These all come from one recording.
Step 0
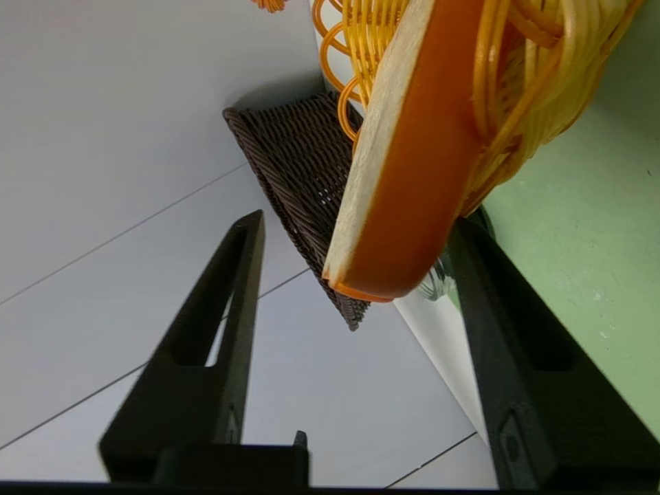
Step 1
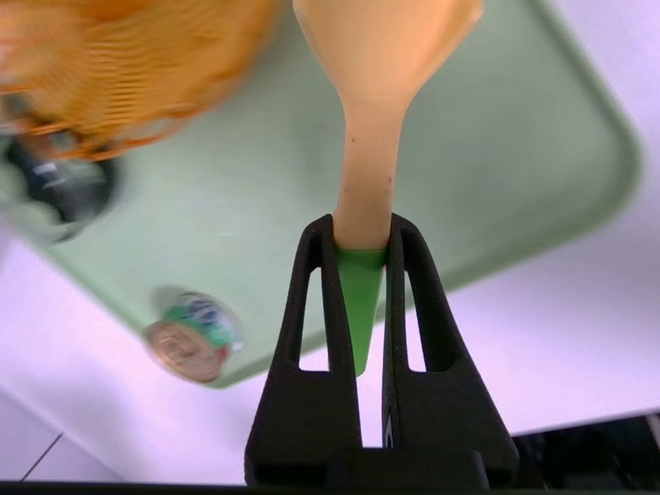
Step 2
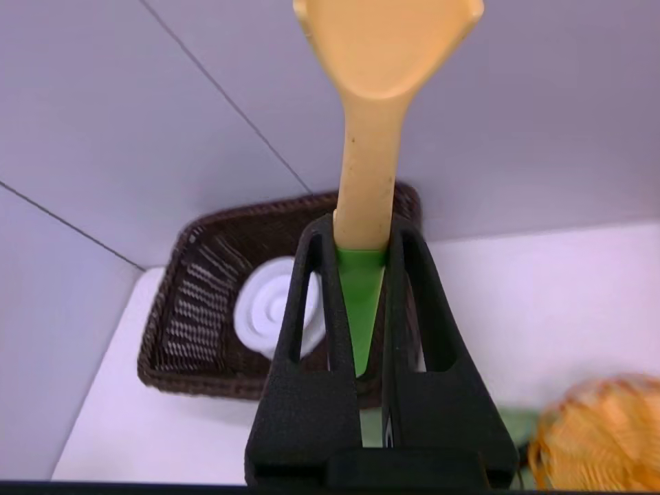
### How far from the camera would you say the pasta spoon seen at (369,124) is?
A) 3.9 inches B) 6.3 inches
A) 3.9 inches

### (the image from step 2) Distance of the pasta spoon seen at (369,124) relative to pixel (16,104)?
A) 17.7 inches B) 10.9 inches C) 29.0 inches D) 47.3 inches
A) 17.7 inches

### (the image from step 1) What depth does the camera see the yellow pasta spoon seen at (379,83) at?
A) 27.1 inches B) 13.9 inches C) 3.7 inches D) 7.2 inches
C) 3.7 inches

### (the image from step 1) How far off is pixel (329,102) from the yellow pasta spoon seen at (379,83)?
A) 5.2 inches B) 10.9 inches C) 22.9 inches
A) 5.2 inches

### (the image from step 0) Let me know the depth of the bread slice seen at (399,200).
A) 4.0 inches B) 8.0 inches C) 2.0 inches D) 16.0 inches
A) 4.0 inches

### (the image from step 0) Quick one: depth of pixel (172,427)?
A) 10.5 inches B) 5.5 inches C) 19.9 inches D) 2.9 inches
D) 2.9 inches

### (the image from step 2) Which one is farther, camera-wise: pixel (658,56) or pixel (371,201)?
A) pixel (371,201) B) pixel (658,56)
B) pixel (658,56)

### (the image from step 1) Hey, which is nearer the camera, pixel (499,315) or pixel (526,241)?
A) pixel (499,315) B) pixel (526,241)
B) pixel (526,241)

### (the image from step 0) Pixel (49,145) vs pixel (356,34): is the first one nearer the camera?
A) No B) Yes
A) No

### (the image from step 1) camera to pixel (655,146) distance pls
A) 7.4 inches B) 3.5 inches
A) 7.4 inches

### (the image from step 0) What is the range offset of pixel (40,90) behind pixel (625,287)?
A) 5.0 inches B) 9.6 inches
A) 5.0 inches

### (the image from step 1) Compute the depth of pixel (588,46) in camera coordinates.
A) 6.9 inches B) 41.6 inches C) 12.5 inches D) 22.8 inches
A) 6.9 inches

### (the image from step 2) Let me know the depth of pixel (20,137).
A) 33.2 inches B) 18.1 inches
B) 18.1 inches

